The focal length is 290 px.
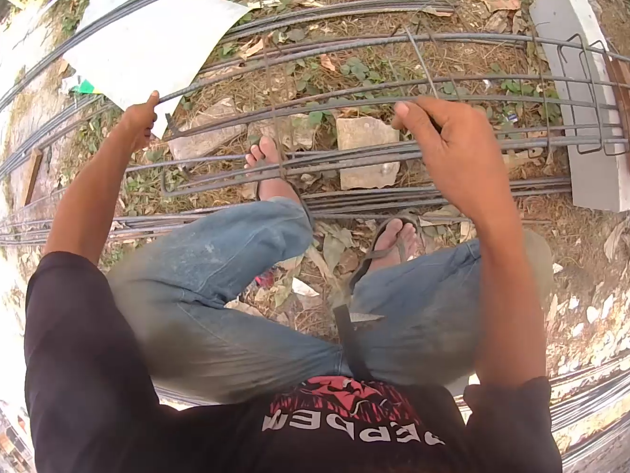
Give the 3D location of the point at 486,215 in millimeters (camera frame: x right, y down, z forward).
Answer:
(145, -16, 215)

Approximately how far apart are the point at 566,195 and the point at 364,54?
0.678 m

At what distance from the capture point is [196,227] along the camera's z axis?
1.312 ft

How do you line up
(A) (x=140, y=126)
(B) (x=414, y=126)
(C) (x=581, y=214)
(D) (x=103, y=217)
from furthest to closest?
(C) (x=581, y=214), (A) (x=140, y=126), (D) (x=103, y=217), (B) (x=414, y=126)

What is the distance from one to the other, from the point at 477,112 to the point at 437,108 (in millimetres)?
38

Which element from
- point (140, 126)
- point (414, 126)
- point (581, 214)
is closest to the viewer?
point (414, 126)

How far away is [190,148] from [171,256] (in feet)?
1.401

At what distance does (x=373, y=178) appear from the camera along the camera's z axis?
64.0 centimetres

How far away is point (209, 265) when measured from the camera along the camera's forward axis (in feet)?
1.150

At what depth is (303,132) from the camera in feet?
2.039

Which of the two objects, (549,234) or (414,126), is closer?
(414,126)

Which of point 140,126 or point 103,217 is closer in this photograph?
point 103,217

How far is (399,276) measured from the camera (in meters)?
0.532

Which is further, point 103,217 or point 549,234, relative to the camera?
point 549,234

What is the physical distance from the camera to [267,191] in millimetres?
630

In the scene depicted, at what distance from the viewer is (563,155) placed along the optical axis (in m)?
0.574

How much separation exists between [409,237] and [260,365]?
445 mm

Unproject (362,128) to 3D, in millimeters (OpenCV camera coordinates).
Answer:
(105, -235, 603)

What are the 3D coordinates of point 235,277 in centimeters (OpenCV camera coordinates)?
(-10.9, 5.8, 39.2)

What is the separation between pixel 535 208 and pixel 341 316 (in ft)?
1.987

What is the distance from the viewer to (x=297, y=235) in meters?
0.575

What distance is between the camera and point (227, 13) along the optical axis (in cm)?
57.2

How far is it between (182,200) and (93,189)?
467mm
